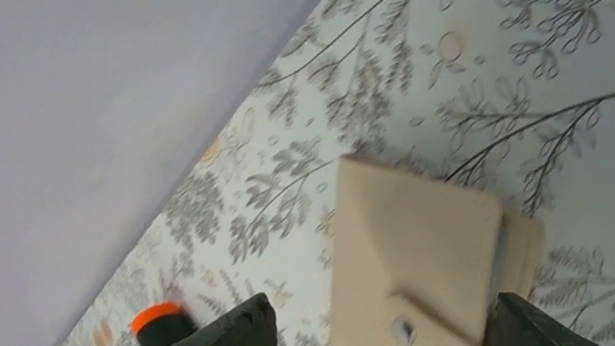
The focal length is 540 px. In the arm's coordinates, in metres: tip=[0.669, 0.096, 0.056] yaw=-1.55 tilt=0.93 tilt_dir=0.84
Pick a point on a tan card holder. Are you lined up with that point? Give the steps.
Tan card holder: at (436, 250)
Spot straight below the gripper: (451, 275)
Error right in the picture ≈ -0.007 m
Error up in the picture ≈ 0.006 m
Picture right, in the arm's axes = (cos(yaw), sin(yaw)) = (cos(-1.55), sin(-1.55)) = (0.021, -1.000)
Picture up, in the arm's axes = (-sin(yaw), cos(yaw)) = (1.000, 0.021)
Move = error right · picture right + error up · picture up = -0.007 · (0.021, -1.000) + 0.006 · (1.000, 0.021) = (0.006, 0.007) m
Goal = tip + move = (0.669, 0.096) + (0.006, 0.007) = (0.675, 0.103) m
Length of the move = √(0.006² + 0.007²) = 0.009 m
Lined up (within 0.02 m)? 0.009 < 0.02, so yes
